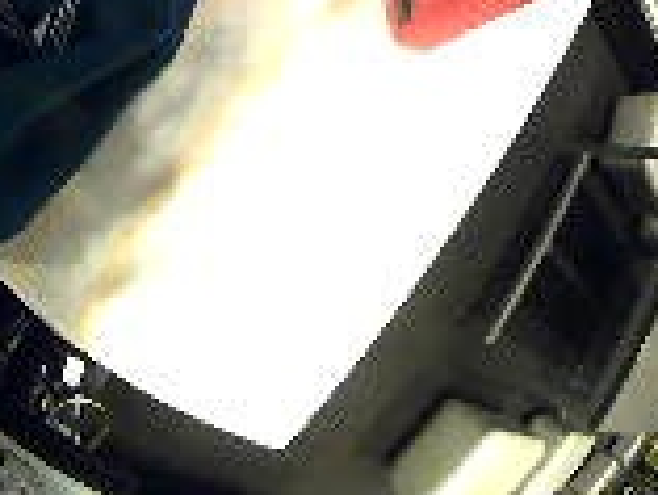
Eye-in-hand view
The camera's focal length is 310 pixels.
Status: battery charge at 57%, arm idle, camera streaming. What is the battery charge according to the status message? The battery charge is 57%.
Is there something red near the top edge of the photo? Yes, a red object is partly visible at the top.
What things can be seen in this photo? A bright white surface, a red object, dark blue material, black parts and pale blocky shapes.
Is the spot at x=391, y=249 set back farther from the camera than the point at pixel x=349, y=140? Yes.
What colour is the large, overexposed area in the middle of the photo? White.
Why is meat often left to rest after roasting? Resting lets the juices settle back into the meat so that it stays moist when cut.
